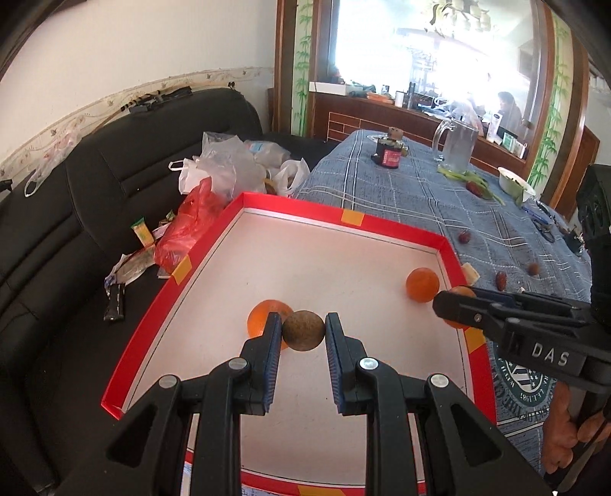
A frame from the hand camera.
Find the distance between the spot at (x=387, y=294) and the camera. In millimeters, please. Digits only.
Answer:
212
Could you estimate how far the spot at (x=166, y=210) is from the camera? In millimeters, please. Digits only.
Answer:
797
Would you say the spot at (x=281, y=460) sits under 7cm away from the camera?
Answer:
no
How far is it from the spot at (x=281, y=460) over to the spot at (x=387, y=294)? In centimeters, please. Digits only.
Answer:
16.8
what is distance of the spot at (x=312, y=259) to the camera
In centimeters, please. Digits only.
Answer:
23.6
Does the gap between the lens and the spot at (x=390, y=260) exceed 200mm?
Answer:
yes
